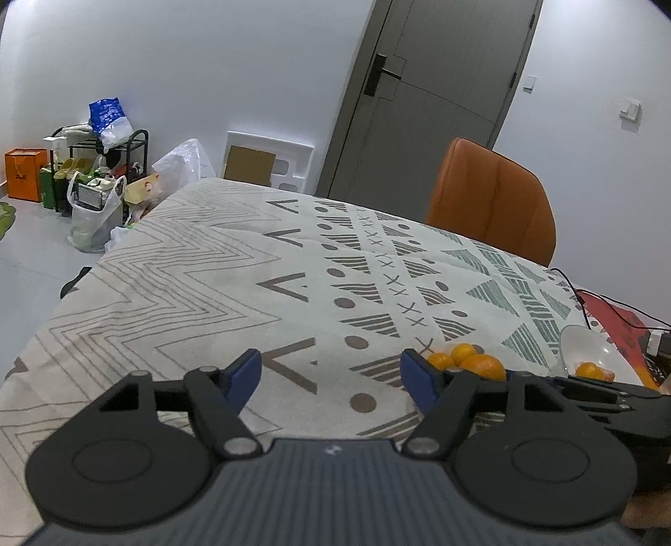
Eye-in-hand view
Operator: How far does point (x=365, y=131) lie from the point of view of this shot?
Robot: 58.2 inches
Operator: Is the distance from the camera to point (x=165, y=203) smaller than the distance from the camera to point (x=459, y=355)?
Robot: Nope
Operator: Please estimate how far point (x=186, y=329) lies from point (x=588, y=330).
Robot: 17.2 inches
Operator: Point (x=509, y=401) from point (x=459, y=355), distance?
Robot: 6.9 inches
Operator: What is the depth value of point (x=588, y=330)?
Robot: 11.5 inches
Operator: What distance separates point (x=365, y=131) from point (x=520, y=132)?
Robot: 33.2 inches
